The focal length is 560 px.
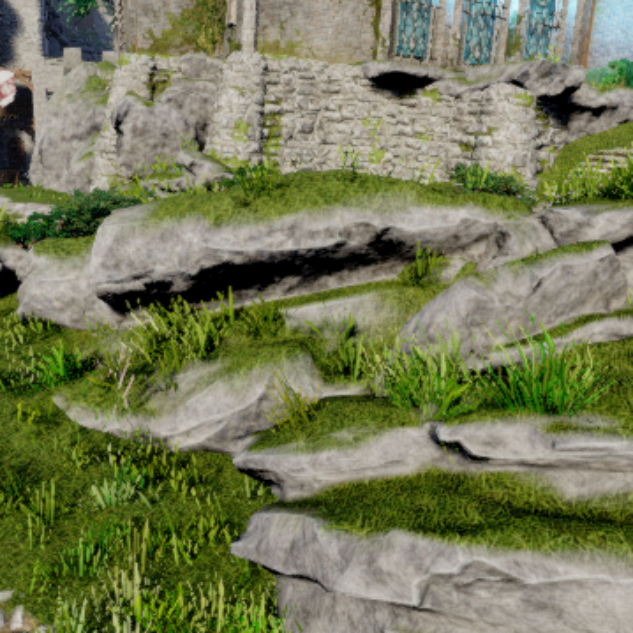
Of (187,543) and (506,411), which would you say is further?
(187,543)

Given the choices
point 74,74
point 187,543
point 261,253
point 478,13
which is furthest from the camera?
point 74,74

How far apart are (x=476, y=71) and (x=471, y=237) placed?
38.3ft

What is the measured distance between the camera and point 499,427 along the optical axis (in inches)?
187

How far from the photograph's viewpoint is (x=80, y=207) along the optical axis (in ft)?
39.2

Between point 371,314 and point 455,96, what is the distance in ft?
40.2

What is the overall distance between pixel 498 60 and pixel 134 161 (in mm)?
14556

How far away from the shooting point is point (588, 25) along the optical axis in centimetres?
2278

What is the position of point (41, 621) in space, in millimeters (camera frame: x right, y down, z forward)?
(-2555, 2790, 5458)

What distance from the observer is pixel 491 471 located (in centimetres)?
488

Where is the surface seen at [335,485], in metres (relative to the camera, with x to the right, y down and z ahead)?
(0.18, 1.60, 5.62)

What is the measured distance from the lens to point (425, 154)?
18447mm

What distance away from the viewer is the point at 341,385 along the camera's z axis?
25.8 ft

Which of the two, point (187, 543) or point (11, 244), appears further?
point (11, 244)

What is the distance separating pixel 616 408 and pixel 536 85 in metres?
14.8

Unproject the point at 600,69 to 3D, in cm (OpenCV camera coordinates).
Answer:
(1120, -983, 2172)

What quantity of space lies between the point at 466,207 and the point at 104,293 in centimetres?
625

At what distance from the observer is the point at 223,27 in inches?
773

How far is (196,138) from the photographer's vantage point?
60.9 ft

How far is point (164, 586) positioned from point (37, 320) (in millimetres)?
7116

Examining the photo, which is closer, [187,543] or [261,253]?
[187,543]

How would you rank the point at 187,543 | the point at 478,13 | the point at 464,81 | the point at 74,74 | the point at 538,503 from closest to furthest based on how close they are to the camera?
the point at 538,503
the point at 187,543
the point at 464,81
the point at 478,13
the point at 74,74

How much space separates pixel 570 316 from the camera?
659 cm
